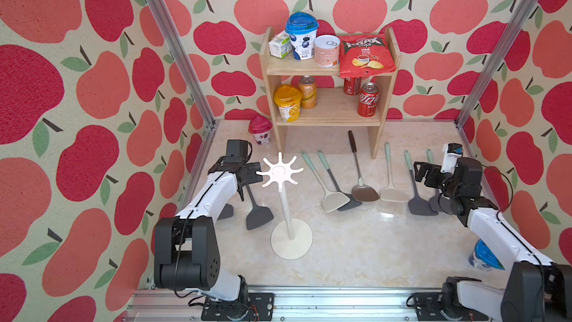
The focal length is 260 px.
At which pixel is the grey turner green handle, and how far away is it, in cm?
(419, 207), 92.5 cm
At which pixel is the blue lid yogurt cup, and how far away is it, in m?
(302, 27), 0.750 m
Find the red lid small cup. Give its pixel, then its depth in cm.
(260, 126), 108.6 cm
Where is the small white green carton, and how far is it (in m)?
(280, 46), 0.784 m
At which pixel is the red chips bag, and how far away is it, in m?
(360, 56), 0.760 m
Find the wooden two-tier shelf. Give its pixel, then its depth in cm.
(334, 107), 98.8 cm
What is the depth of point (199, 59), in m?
1.02
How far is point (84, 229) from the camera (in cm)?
60.3
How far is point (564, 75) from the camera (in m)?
0.73
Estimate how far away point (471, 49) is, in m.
1.00
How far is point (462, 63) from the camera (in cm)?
104.5
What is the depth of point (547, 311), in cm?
42.1
